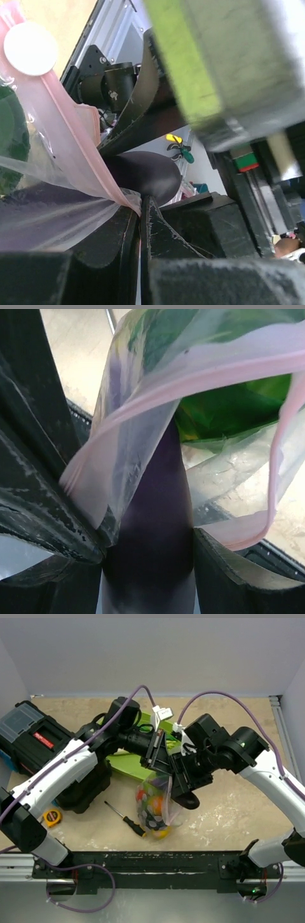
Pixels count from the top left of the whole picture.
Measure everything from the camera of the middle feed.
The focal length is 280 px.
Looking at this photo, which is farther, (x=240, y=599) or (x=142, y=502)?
(x=142, y=502)

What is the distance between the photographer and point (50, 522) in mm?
63

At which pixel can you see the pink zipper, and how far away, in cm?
(209,366), 5.9 cm

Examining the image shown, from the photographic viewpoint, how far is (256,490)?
381mm

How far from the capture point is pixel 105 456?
68 millimetres

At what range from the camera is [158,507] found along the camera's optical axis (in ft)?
0.364

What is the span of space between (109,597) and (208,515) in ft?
1.054

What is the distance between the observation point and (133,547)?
110 millimetres

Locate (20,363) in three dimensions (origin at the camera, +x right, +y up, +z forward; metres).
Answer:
(-0.023, 0.017, 0.048)

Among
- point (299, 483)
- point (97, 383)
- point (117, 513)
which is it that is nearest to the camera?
point (117, 513)

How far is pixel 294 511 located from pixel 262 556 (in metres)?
0.088

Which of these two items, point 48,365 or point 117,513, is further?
point 117,513

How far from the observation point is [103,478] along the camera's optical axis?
0.071 meters

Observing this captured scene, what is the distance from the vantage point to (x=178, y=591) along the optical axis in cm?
11.7

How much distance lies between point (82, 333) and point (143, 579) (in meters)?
0.387

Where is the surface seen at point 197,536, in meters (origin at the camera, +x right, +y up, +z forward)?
(0.020, -0.034, 0.125)

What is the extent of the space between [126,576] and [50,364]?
87 millimetres

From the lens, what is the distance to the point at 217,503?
0.412 metres

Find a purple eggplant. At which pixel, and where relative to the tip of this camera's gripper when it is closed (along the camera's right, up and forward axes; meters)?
[153, 500], offset (0.002, 0.022, -0.035)
